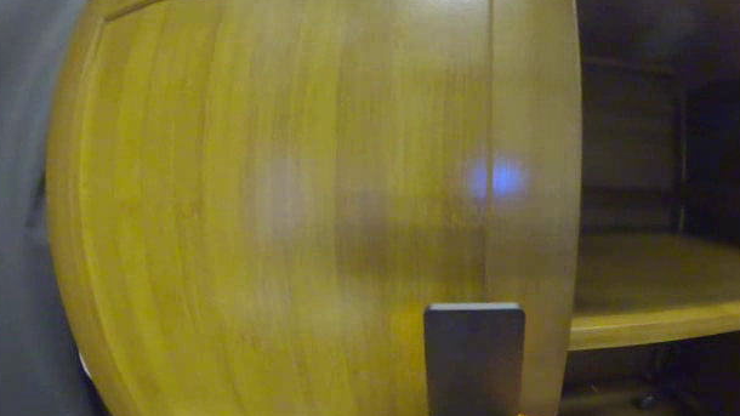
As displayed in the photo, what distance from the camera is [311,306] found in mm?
160

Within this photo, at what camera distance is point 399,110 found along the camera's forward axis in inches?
5.72

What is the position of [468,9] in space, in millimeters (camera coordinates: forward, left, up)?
(133, -34, 91)

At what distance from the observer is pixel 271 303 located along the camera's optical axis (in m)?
0.16

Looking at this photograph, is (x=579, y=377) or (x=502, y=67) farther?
(x=579, y=377)

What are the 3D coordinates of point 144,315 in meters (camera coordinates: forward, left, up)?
(0.179, 0.127, -0.061)

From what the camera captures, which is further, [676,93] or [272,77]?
[676,93]

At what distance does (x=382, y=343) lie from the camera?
15.6 cm

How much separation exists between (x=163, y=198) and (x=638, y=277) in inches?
11.31

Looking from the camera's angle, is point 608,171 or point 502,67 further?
point 608,171

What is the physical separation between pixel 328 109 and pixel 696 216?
499 millimetres

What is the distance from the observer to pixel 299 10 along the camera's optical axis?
0.490 feet

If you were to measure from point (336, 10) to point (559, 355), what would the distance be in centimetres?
19.0

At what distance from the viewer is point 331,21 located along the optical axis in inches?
5.79

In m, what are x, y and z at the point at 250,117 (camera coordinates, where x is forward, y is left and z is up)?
(0.157, 0.053, 0.044)

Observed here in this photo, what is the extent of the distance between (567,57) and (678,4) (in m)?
0.17

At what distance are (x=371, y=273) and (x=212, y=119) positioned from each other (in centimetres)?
10.4

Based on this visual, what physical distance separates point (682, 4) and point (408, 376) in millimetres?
313

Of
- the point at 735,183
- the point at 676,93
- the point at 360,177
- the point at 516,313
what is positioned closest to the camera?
the point at 516,313

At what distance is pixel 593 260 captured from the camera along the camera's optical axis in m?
0.27

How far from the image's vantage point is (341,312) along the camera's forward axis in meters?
0.16

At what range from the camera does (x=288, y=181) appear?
156 mm

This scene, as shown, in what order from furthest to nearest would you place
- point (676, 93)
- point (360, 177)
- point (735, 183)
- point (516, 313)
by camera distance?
point (676, 93), point (735, 183), point (360, 177), point (516, 313)
